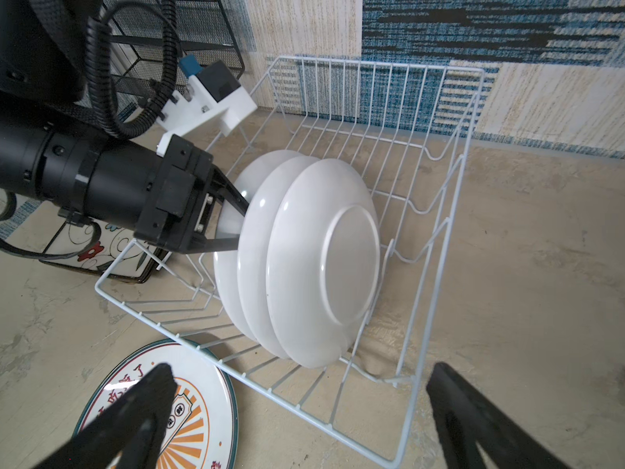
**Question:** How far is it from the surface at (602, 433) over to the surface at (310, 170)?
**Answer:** 35.9cm

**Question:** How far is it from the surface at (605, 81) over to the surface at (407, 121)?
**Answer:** 25.6cm

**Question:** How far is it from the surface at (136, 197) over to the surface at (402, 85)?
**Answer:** 46.0cm

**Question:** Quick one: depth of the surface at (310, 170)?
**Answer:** 22.8cm

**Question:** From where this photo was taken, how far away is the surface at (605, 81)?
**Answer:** 36.9cm

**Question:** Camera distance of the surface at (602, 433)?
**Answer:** 26.2cm

